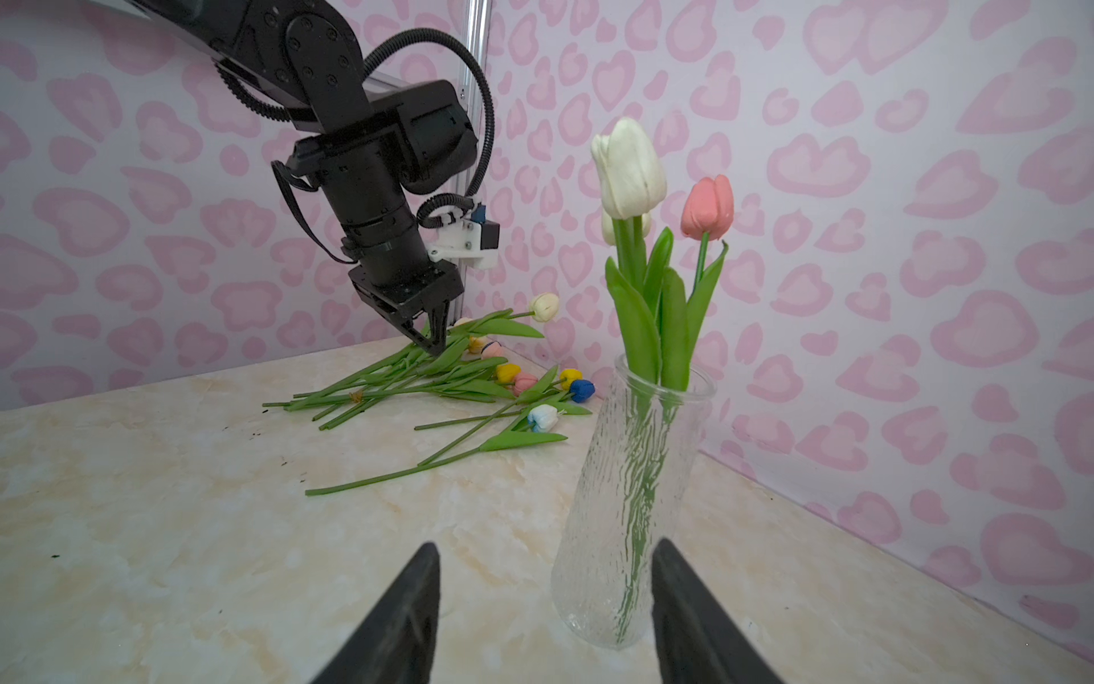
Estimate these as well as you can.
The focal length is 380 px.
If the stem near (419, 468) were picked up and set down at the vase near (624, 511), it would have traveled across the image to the right.
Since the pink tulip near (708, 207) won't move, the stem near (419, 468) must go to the right in the image to meet it.
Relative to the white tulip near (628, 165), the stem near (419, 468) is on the left in the image.
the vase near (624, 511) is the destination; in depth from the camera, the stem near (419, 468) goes closer
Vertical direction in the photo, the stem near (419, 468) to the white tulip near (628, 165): up.
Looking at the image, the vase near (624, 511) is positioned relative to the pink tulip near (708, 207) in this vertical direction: down.
